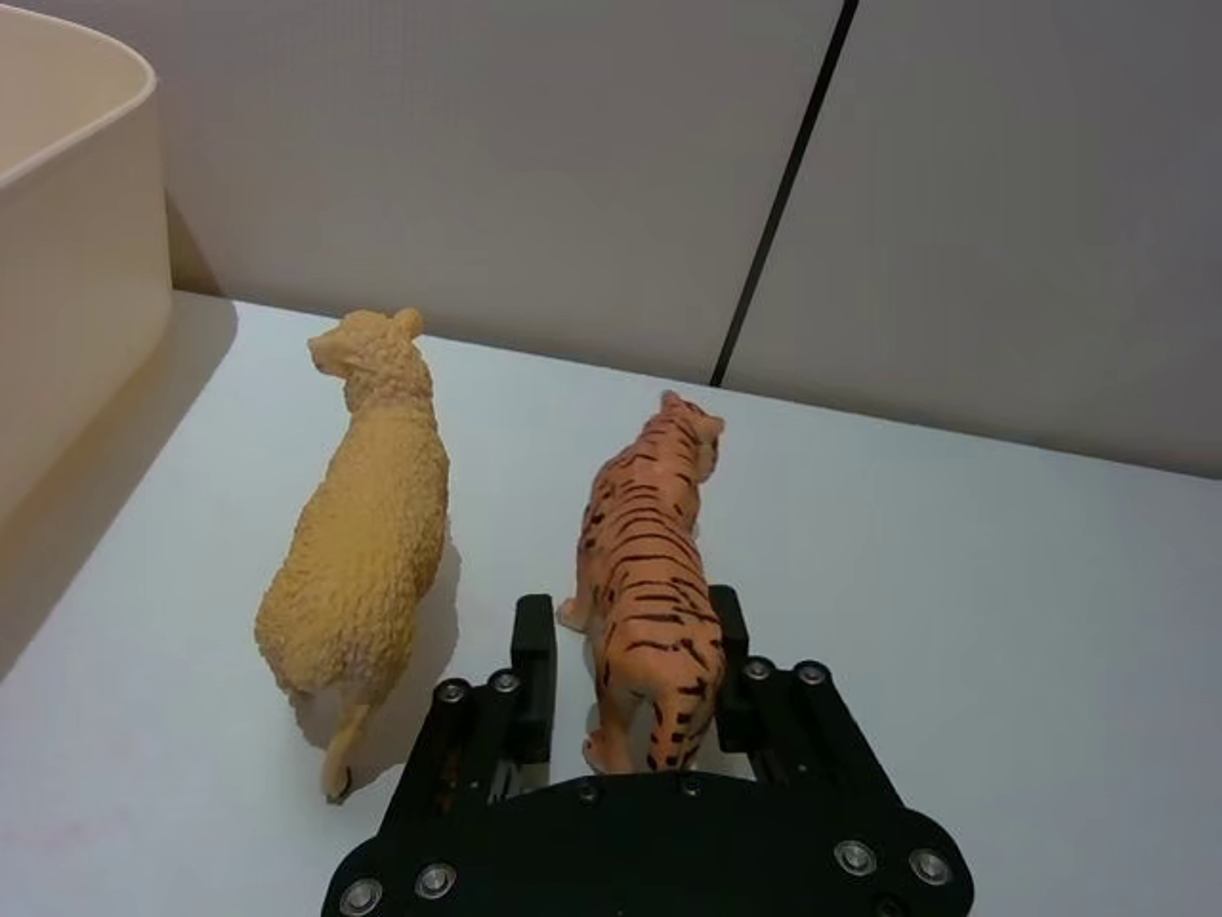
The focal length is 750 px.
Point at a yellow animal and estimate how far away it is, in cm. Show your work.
Location: (365, 535)
Opposite edges: (290, 539), (438, 568)
Apparent span = sqrt((438 - 290)**2 + (568 - 539)**2) = 151 px
True span ~ 2.8 cm
Depth = focal length * true span / apparent span = 750 * 2.8 / 151 = 13.9 cm
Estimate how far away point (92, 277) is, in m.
0.18
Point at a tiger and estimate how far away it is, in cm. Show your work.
Location: (648, 572)
Opposite edges: (577, 582), (707, 582)
Apparent span = 707 - 577 = 130 px
True span ~ 2.9 cm
Depth = focal length * true span / apparent span = 750 * 2.9 / 130 = 16.7 cm
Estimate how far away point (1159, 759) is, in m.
0.22
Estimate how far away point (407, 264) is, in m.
0.29
